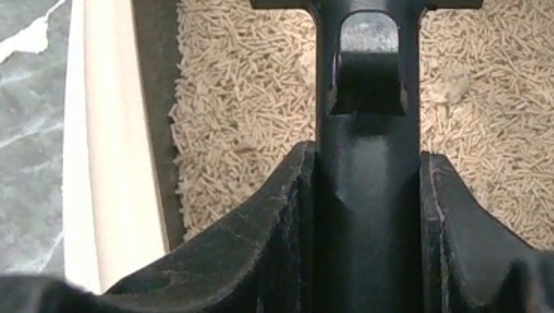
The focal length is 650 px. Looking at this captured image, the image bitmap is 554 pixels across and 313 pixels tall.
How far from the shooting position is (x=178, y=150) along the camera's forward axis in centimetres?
30.2

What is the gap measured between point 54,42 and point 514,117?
221 mm

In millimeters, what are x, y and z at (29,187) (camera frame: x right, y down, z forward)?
(-108, 12, 318)

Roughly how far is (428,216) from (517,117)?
0.205 metres

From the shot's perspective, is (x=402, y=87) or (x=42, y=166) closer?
(x=402, y=87)

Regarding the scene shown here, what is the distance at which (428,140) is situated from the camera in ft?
0.973

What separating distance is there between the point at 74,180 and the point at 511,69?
0.192 m

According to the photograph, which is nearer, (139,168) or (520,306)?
(520,306)

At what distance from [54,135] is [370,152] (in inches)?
8.98

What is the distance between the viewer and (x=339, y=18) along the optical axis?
0.138 metres

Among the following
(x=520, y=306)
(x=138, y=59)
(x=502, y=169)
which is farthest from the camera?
(x=502, y=169)

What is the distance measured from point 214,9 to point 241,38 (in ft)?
0.066

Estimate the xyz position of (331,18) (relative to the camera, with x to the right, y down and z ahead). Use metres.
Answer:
(0.012, -0.030, 0.140)

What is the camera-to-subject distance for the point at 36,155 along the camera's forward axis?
0.321m

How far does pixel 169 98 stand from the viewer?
0.304m

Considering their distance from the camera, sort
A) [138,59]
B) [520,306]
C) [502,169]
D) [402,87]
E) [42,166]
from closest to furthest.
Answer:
1. [520,306]
2. [402,87]
3. [138,59]
4. [502,169]
5. [42,166]

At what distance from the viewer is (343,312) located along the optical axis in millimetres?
120

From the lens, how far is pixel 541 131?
0.286 metres

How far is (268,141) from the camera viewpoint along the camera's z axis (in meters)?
0.298

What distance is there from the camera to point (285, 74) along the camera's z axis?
0.303 m

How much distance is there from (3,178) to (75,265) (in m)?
0.098

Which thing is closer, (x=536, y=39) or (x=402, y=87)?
(x=402, y=87)

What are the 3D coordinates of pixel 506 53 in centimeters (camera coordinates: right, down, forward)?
(10.9, -4.9, 29.5)
